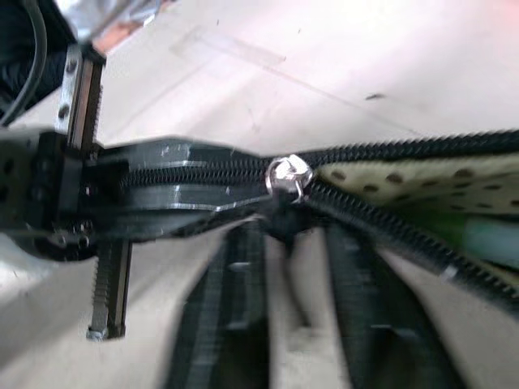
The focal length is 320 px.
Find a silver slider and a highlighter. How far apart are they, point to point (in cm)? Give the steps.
Silver slider: at (289, 173), depth ≈ 8.2 cm
Highlighter: at (486, 242), depth ≈ 7.7 cm
Difference in the image plane ≈ 5.1 cm
Depth difference = 8.2 - 7.7 = 0.5 cm
Distance = sqrt(difference in the image plane^2 + depth difference^2) = sqrt(5.1^2 + 0.5^2) = 5.1 cm
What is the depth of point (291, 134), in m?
0.25
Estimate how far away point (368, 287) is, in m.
0.07
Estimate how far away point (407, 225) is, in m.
0.07
